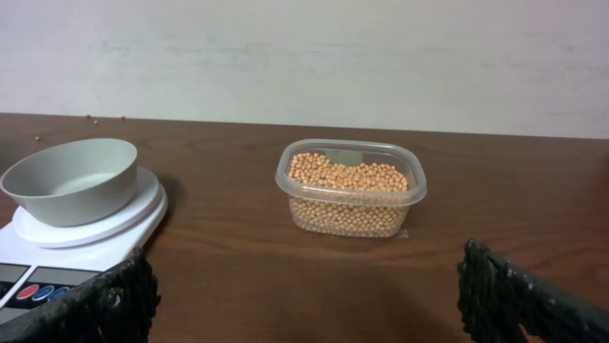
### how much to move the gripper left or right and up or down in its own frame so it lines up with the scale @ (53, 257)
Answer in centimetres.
You'd move 23.4 cm left and 12.3 cm down.

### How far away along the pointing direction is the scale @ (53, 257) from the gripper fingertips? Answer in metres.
0.153 m in the pointing direction.

